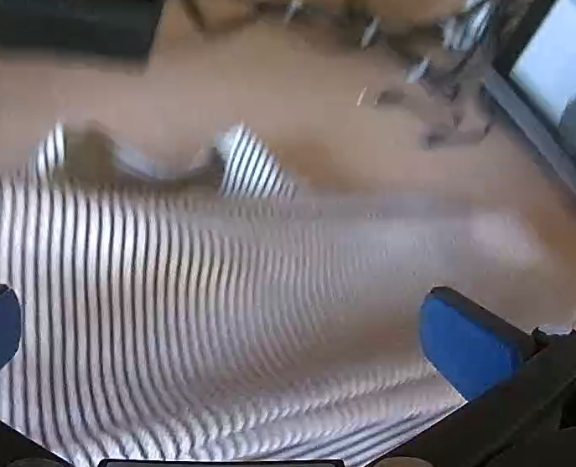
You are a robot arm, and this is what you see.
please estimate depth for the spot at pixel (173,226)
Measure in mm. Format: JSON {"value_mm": 208}
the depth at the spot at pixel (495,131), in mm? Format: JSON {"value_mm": 466}
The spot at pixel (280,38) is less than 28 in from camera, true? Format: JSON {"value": true}
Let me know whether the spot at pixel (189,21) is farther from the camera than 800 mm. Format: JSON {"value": false}
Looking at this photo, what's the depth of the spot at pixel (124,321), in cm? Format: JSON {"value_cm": 19.1}
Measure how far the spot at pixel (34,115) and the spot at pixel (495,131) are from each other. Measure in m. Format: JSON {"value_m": 0.339}
